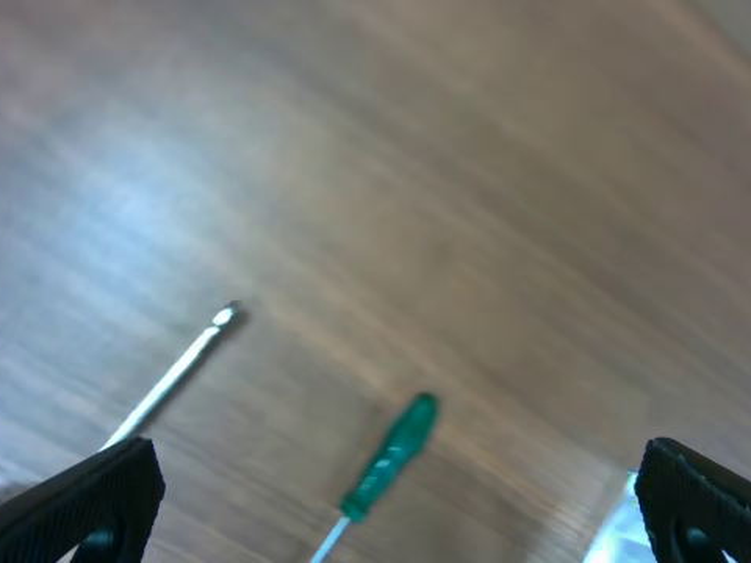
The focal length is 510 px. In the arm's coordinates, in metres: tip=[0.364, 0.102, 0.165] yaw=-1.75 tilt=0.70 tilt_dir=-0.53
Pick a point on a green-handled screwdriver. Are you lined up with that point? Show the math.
Green-handled screwdriver: pixel (390, 459)
Where the gripper would land, going straight down: (306, 410)
Error right in the image ≈ 0.043 m
Error up in the image ≈ -0.024 m
Image right, in the arm's axes = (cos(yaw), sin(yaw)) = (cos(-1.75), sin(-1.75)) = (-0.178, -0.984)
Image up, in the arm's axes = (-sin(yaw), cos(yaw)) = (0.984, -0.178)
Move = error right · image right + error up · image up = 0.043 · (-0.178, -0.984) + (-0.024) · (0.984, -0.178) = (-0.031, -0.038) m
New position = tip + move = (0.364, 0.102) + (-0.031, -0.038) = (0.333, 0.064) m
Length of the move = √((-0.031)² + (-0.038)²) = 0.049 m
Lined up (within 0.02 m)? 0.049 ≥ 0.02, so no
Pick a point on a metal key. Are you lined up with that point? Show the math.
Metal key: pixel (183, 372)
Where the gripper would land, going straight down: (306, 410)
Error right in the image ≈ -0.060 m
Error up in the image ≈ 0.019 m
Image right, in the arm's axes = (cos(yaw), sin(yaw)) = (cos(-1.75), sin(-1.75)) = (-0.178, -0.984)
Image up, in the arm's axes = (-sin(yaw), cos(yaw)) = (0.984, -0.178)
Move = error right · image right + error up · image up = -0.060 · (-0.178, -0.984) + 0.019 · (0.984, -0.178) = (0.029, 0.056) m
New position = tip + move = (0.364, 0.102) + (0.029, 0.056) = (0.393, 0.158) m
Length of the move = √(0.029² + 0.056²) = 0.063 m
Lined up (within 0.02 m)? 0.063 ≥ 0.02, so no
